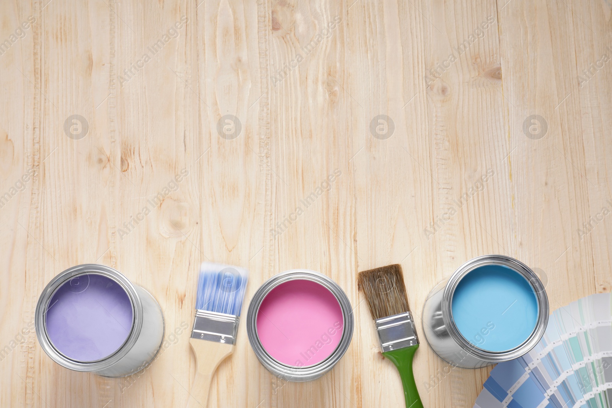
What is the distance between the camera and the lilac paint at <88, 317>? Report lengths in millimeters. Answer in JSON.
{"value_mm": 595}
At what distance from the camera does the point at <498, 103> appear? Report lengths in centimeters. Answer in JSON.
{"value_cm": 69.1}
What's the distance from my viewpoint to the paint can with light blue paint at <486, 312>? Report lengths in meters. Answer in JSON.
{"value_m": 0.602}
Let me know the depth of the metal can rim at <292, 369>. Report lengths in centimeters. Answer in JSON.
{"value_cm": 58.3}
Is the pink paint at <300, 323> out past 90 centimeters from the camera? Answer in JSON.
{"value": false}
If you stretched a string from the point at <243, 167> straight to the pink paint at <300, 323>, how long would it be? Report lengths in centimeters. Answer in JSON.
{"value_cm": 18.9}
